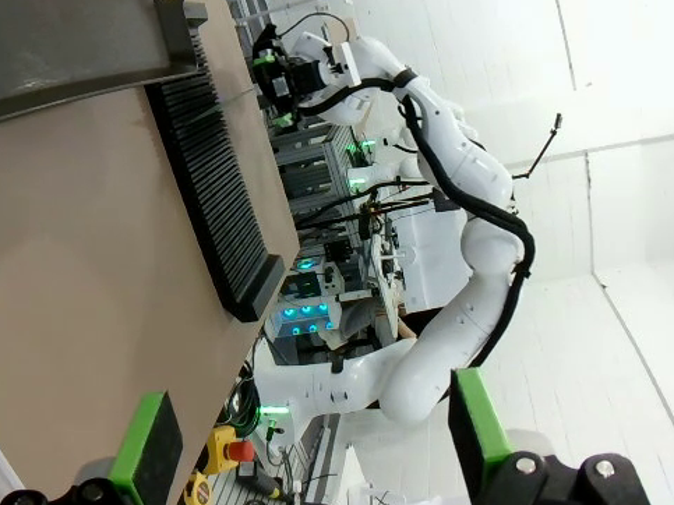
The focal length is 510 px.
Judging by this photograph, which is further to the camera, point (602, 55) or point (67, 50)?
point (602, 55)

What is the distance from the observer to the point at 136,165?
57.3 centimetres

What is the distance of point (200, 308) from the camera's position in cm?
66.9

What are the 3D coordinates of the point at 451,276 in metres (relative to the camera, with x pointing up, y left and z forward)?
(-0.131, -0.618, 2.682)

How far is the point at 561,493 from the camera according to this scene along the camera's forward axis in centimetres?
9.3

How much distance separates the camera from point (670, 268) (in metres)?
4.49

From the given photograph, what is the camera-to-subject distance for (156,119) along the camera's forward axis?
0.63 meters

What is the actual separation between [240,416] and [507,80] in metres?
4.00

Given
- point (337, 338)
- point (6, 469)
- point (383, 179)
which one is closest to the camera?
point (6, 469)

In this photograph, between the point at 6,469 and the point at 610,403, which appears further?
the point at 610,403

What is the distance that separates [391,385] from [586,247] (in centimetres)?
445.1

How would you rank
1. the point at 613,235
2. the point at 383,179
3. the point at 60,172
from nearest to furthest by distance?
the point at 60,172, the point at 383,179, the point at 613,235

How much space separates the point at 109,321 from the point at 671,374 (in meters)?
4.28

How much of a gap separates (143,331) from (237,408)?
1.605ft

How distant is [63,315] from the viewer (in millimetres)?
413

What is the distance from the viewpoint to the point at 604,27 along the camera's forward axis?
3.67 meters

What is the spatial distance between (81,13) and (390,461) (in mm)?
3856

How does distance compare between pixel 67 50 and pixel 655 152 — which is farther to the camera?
pixel 655 152

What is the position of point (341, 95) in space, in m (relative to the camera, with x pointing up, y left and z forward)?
(0.277, -0.010, 0.868)

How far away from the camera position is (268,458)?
3.399 ft

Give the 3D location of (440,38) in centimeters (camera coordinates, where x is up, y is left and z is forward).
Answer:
(181.7, -90.5, 400.7)

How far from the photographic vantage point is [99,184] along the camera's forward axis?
1.636ft

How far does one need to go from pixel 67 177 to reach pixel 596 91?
15.006 ft
